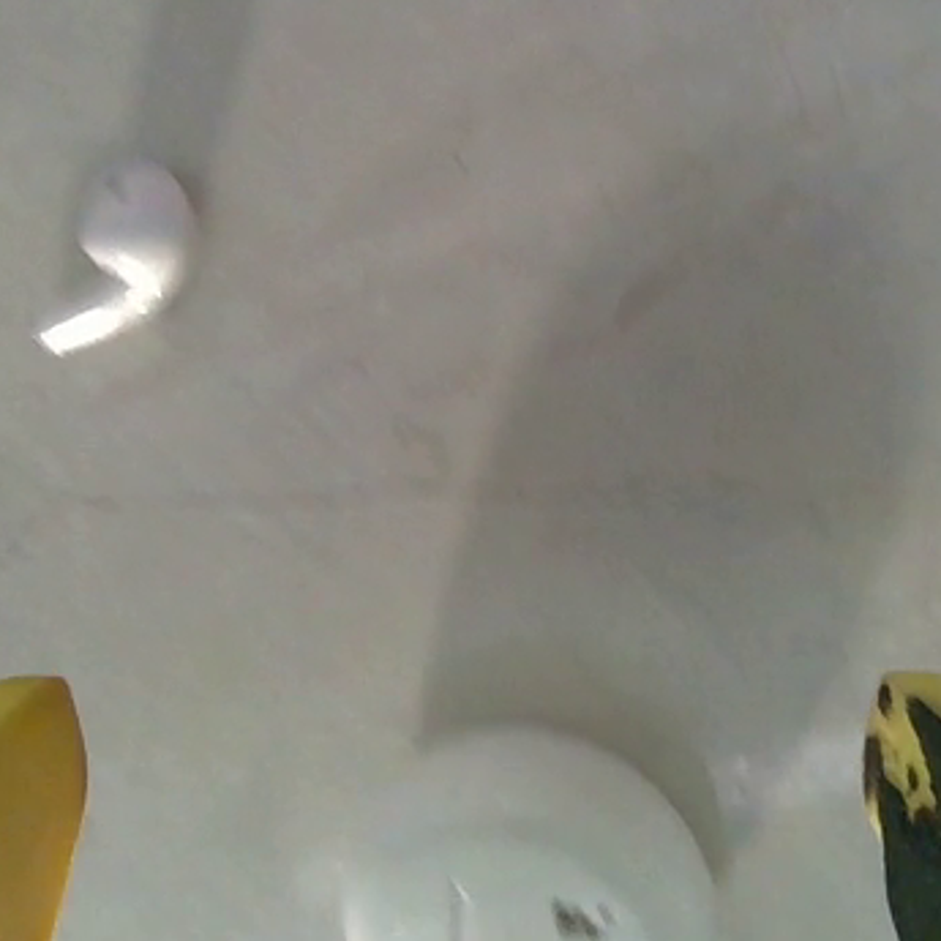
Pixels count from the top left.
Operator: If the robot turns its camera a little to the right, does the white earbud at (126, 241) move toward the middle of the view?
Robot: No.
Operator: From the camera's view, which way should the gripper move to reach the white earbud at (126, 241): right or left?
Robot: Left.
